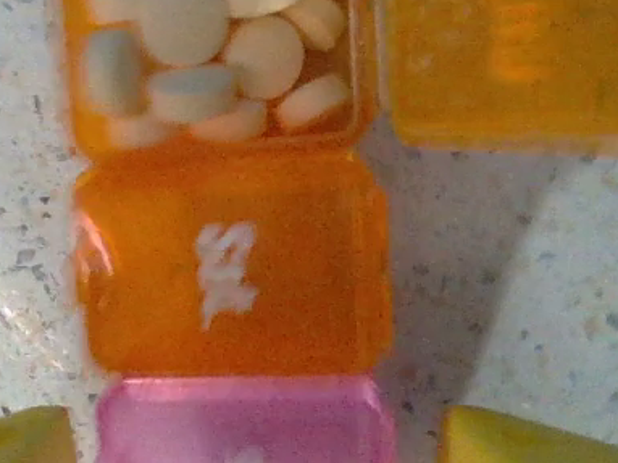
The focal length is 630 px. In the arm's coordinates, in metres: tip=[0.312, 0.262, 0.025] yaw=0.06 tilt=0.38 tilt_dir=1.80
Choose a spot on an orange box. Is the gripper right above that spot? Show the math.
Orange box: at (238, 258)
Going straight down, the gripper lands at: (255, 439)
Gap right in the image: about 0.000 m
Gap up in the image: about 0.031 m
Image right, in the arm's axes = (cos(yaw), sin(yaw)) = (cos(0.06), sin(0.06)) = (0.998, 0.060)
Image up, in the arm's axes = (-sin(yaw), cos(yaw)) = (-0.060, 0.998)
Move = gap right * image right + gap up * image up = 0.000 * (0.998, 0.060) + 0.031 * (-0.060, 0.998) = (-0.002, 0.031) m
Goal = tip + move = (0.312, 0.262) + (-0.002, 0.031) = (0.310, 0.293) m
Distance to move = sqrt((-0.002)^2 + 0.031^2) = 0.031 m
Lined up (within 0.02 m)? 0.031 >= 0.02, so no
